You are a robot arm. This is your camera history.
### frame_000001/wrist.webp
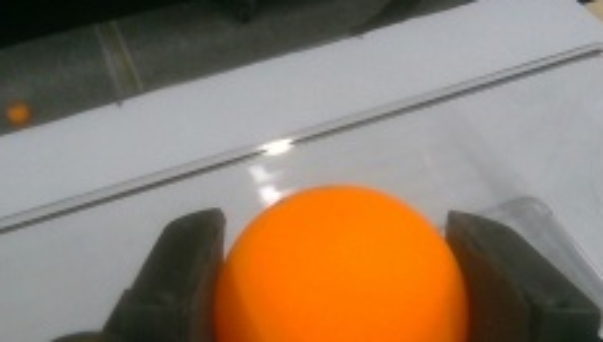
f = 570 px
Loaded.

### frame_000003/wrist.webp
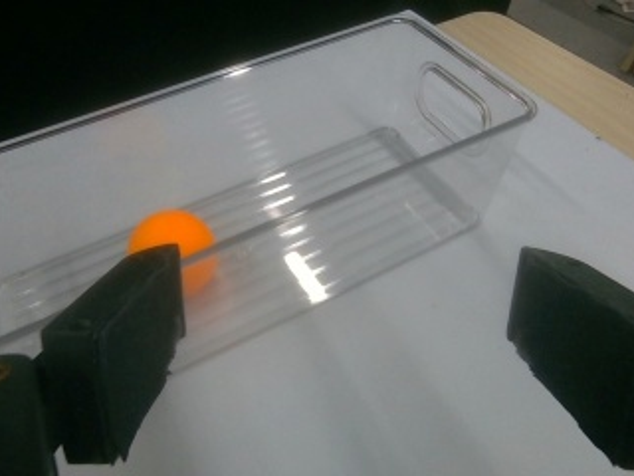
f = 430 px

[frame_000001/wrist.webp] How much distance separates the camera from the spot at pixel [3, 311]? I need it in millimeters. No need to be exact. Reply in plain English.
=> Along the camera's viewing axis, the spot at pixel [3, 311] is 190 millimeters out.
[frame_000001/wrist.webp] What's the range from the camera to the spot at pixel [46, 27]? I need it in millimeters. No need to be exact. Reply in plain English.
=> In camera coordinates, the spot at pixel [46, 27] has a depth of 1180 millimeters.
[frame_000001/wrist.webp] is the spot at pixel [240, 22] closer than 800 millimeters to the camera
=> Nope.
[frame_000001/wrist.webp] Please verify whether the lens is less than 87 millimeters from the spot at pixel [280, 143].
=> Nope.
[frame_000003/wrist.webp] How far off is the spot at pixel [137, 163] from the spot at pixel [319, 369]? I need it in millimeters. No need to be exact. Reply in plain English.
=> The spot at pixel [319, 369] and the spot at pixel [137, 163] are 134 millimeters apart.
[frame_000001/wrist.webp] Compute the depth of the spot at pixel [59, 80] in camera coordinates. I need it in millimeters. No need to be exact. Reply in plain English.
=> The z-distance from the camera to the spot at pixel [59, 80] is 1231 millimeters.
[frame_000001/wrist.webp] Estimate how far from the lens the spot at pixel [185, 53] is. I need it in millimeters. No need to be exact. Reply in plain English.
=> The distance from the camera to the spot at pixel [185, 53] is 1302 millimeters.
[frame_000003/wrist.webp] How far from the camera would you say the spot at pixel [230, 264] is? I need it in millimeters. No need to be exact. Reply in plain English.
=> Along the camera's viewing axis, the spot at pixel [230, 264] is 155 millimeters out.
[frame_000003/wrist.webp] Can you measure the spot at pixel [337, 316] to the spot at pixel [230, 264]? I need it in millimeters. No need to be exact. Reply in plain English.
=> As the crow flies, the spot at pixel [337, 316] to the spot at pixel [230, 264] is 71 millimeters.
